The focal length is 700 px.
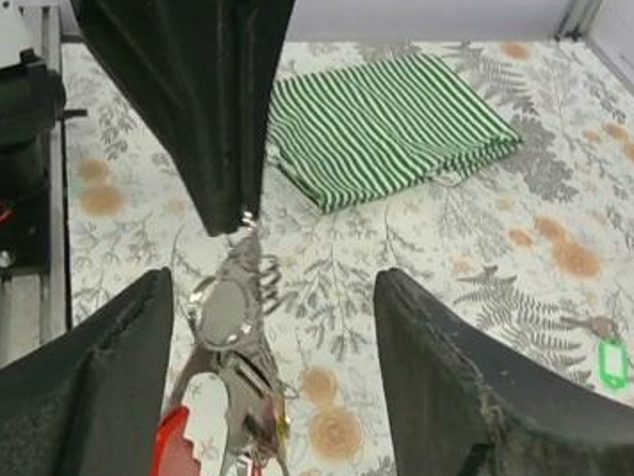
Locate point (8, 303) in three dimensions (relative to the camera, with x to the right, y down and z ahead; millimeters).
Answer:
(-242, 52, 537)

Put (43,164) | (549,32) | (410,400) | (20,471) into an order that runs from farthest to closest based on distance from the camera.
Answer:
(549,32) → (43,164) → (410,400) → (20,471)

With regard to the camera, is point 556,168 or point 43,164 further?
point 556,168

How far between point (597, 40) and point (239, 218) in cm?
95.4

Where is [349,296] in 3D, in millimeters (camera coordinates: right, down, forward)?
(28, 50, 606)

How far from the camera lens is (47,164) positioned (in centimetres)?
63.6

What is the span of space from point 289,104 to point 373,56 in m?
0.166

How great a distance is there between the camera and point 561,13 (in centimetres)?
102.7

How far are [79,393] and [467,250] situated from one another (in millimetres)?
609

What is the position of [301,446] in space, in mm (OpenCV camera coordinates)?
(-11, 149, 509)

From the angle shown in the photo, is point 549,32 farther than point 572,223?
Yes

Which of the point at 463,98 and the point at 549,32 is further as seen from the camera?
the point at 549,32

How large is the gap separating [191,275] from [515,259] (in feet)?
1.004

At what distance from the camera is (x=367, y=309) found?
0.601m

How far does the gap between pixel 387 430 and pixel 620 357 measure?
0.230 m

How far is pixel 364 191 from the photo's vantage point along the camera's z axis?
0.681 metres

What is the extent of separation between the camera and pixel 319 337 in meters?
0.572

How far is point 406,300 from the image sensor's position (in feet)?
0.410

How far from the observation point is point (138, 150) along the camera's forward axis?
67.5 cm

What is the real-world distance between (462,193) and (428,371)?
2.077 ft

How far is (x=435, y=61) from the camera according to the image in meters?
0.854

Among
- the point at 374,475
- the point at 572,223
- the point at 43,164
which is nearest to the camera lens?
the point at 374,475

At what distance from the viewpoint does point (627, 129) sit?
85.6 centimetres
